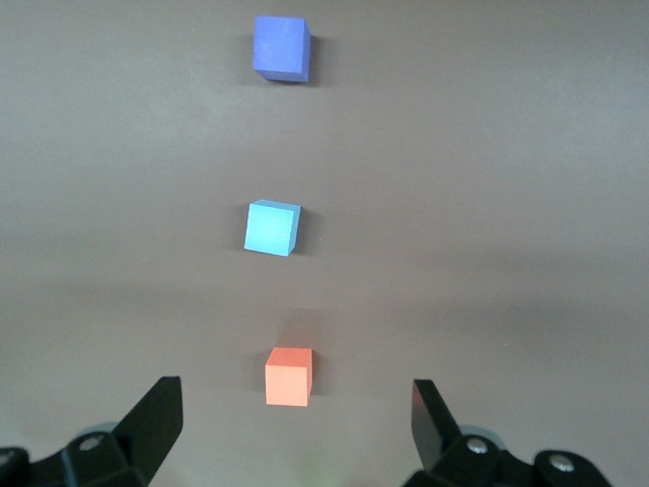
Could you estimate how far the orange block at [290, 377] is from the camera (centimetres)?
Looks like 56.4 centimetres.
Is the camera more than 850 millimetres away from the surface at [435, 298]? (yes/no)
no
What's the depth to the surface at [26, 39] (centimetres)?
The depth is 54.0 centimetres.
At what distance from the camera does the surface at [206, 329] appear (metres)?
It's 0.617 metres away.
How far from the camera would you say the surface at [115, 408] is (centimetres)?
Roughly 66.0 centimetres from the viewpoint.
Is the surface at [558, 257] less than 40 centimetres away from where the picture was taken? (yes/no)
no
